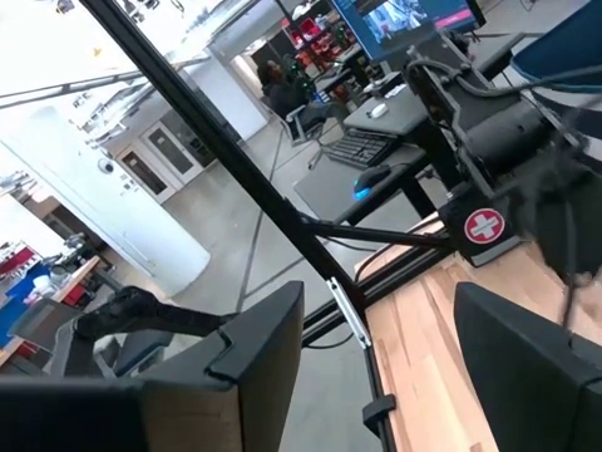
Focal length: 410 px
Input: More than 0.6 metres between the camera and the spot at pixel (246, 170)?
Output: yes
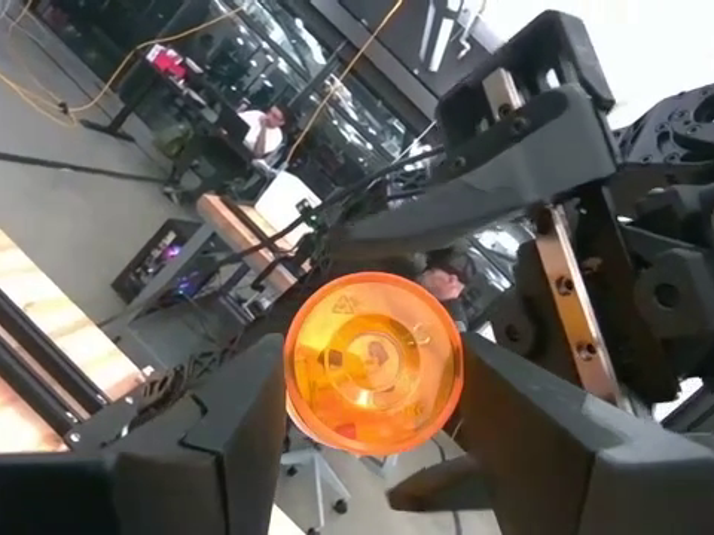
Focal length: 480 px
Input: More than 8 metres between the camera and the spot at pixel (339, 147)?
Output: no
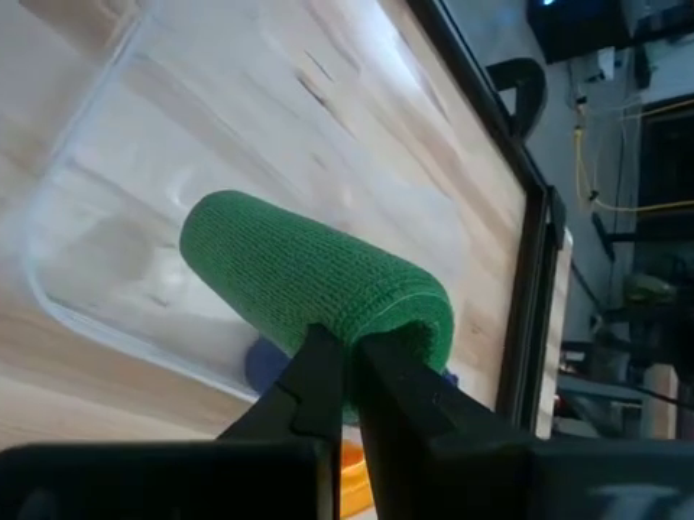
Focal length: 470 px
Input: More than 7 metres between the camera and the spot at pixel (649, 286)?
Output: no
